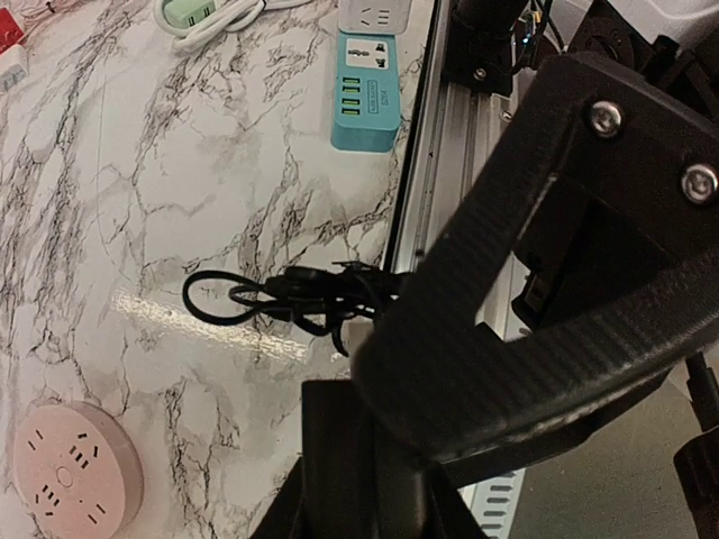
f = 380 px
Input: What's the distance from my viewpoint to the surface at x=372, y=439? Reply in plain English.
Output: The camera is 7 centimetres from the surface at x=372, y=439.
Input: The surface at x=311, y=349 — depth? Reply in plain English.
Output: About 24 centimetres from the camera.
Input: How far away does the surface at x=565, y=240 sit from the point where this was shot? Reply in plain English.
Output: That's 10 centimetres.
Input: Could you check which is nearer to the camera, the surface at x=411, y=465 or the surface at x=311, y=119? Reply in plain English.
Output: Going with the surface at x=411, y=465.
